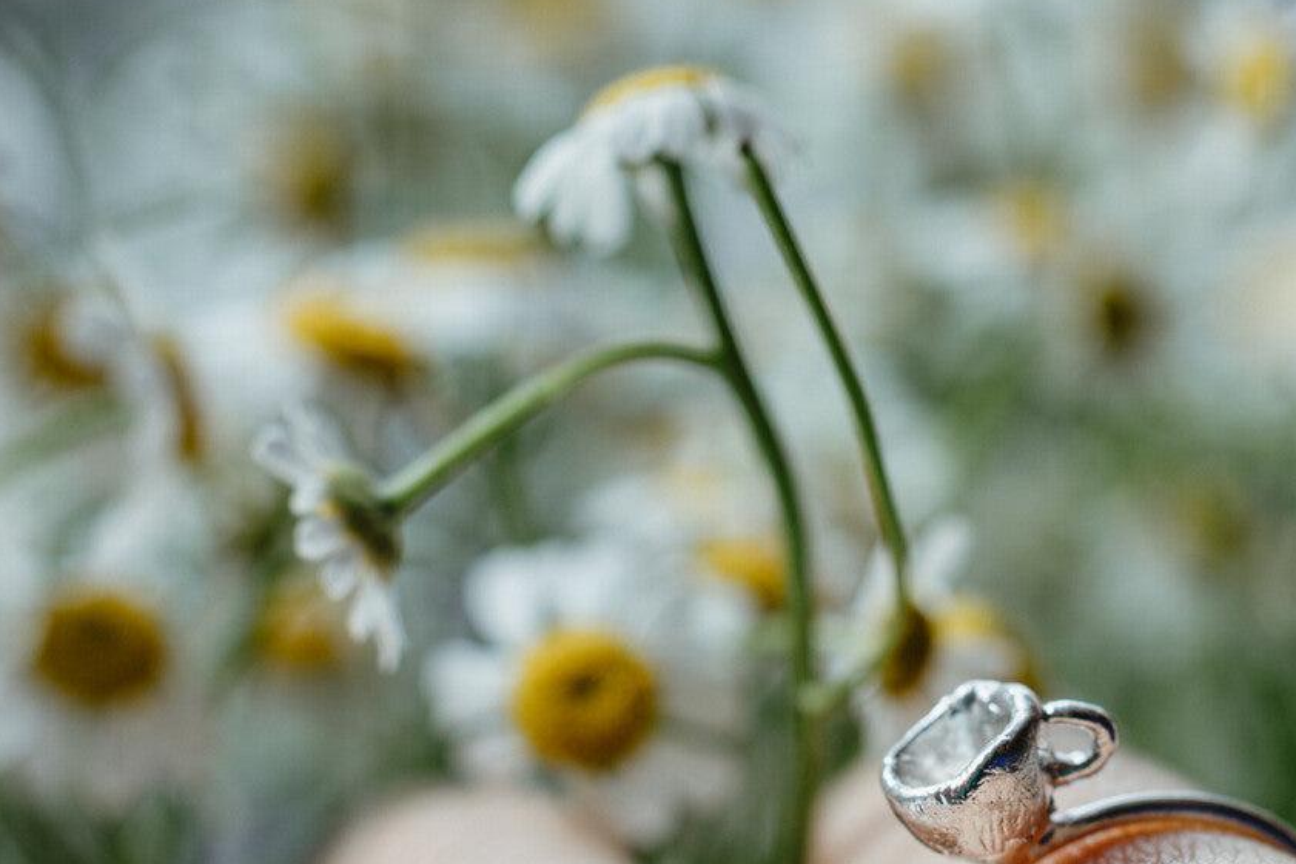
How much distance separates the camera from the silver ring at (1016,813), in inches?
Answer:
5.1 in
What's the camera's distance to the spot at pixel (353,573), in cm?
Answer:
13.1 cm
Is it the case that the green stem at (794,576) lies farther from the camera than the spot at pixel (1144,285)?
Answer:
no
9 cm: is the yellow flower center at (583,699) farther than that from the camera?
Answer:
yes
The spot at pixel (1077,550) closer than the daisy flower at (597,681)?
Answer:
no
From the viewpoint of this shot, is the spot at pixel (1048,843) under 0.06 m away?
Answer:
no
